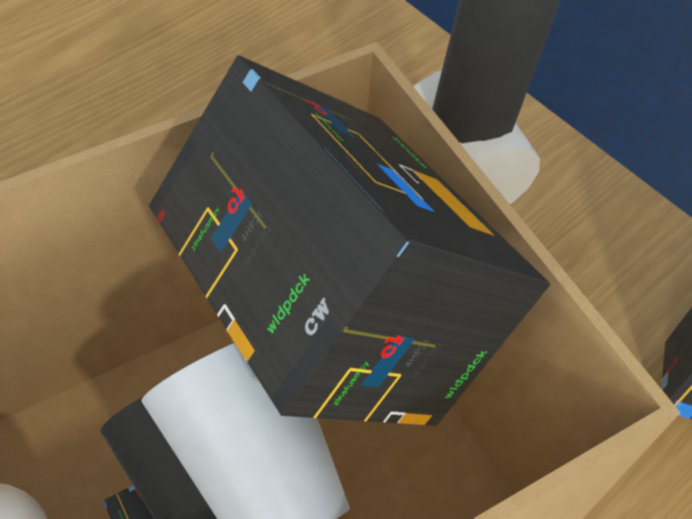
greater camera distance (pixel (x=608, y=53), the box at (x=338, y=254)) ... pixel (x=608, y=53)
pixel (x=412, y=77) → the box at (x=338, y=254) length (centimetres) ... 49
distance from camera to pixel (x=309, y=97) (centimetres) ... 42
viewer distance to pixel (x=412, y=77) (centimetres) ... 79
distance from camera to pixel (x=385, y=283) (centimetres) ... 32
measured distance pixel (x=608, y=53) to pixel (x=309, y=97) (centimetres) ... 148
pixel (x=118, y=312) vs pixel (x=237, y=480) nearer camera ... pixel (x=237, y=480)
